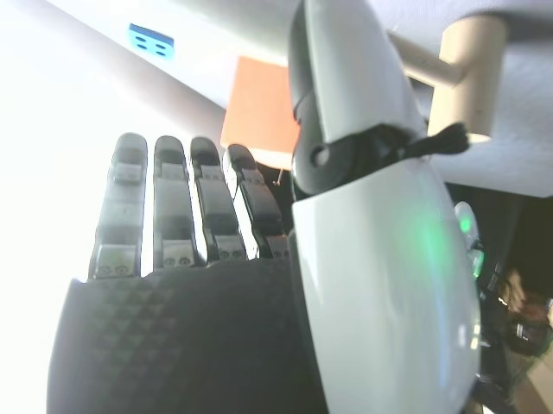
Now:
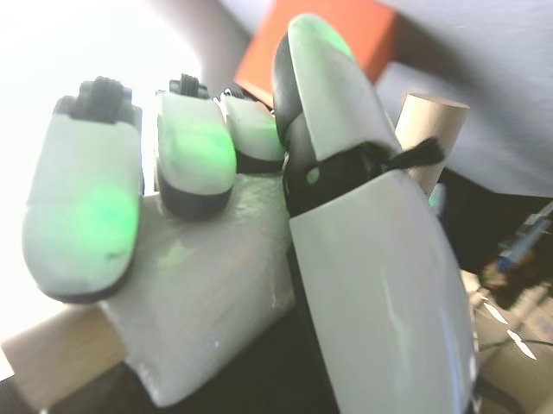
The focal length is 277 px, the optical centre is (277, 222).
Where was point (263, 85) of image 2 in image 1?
[245, 140]
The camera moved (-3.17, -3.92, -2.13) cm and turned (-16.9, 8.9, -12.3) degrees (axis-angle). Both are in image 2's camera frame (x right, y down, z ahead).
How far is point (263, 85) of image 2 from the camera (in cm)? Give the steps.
In image 1: (245, 140)
Lens distortion: small
Corrected for the turn = (245, 140) rotated by (16.9, -8.9, 12.3) degrees = (224, 24)
Disparity in y = 24 - 85 = -61 px
Pixels from centre = 24 - 222 = -198 px
Depth = (focal length · move down - pixels from centre · move ahead) / disparity = (277 · (-3.92) - (-198) · (-2.13)) / (-61) = (-1085.84 - 421.74) / (-61) = -1507.58 / (-61) = 24.7 cm
